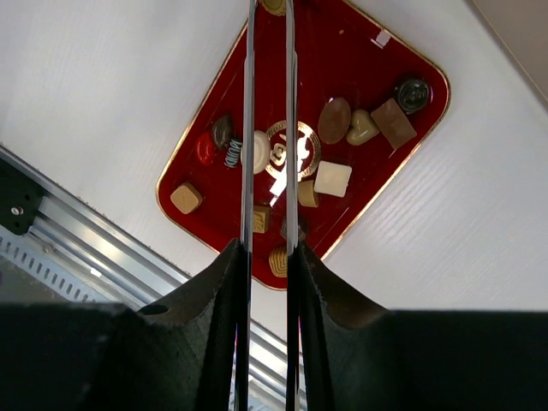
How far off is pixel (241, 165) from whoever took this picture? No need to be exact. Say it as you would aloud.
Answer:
three hundred twelve millimetres
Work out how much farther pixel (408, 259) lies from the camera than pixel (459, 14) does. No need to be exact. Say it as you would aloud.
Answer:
sixty-six millimetres
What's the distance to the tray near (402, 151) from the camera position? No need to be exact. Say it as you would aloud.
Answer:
two hundred seventy-one millimetres
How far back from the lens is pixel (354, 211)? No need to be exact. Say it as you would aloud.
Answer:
two hundred ninety-four millimetres
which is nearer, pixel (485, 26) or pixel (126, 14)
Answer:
pixel (485, 26)
